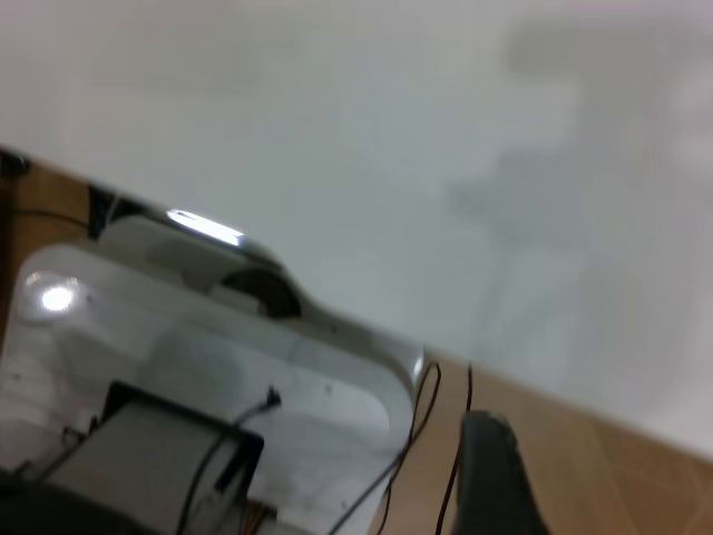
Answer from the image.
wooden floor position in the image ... (624, 468)
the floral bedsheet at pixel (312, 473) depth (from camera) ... not visible
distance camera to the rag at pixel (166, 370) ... no rag in view
